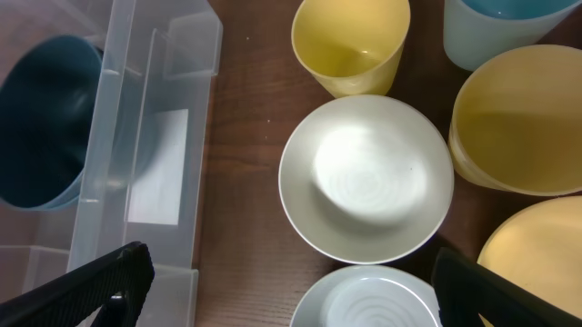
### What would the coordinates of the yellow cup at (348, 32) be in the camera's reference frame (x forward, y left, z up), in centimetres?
(24.1, -5.0, 10.7)

